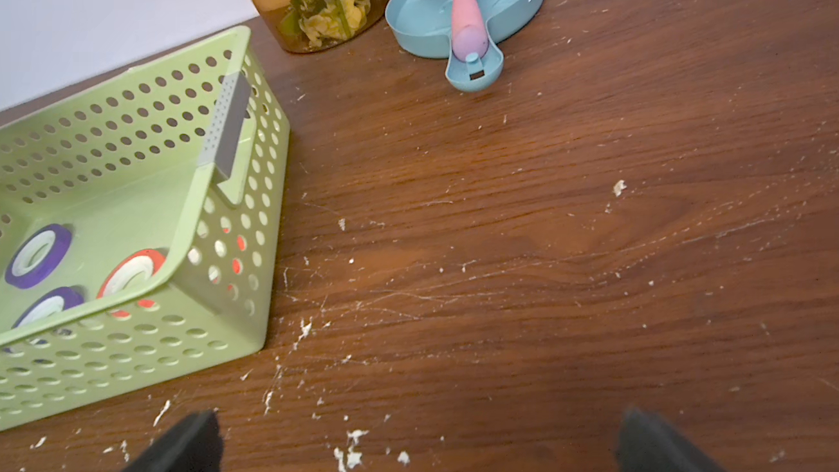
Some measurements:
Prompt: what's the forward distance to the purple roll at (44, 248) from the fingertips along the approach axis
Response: 255mm.

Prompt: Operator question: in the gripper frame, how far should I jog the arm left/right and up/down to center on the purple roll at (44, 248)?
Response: 313mm left, 122mm down.

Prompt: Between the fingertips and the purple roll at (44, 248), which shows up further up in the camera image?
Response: The purple roll at (44, 248).

